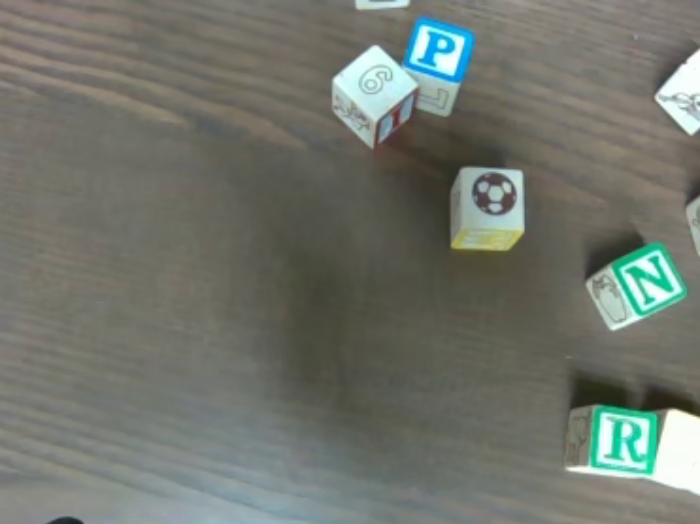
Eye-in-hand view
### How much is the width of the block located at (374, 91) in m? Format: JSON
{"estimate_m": 0.037}

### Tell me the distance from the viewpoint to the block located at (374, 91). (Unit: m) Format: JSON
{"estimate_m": 0.289}

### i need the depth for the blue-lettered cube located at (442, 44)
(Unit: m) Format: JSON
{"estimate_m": 0.296}

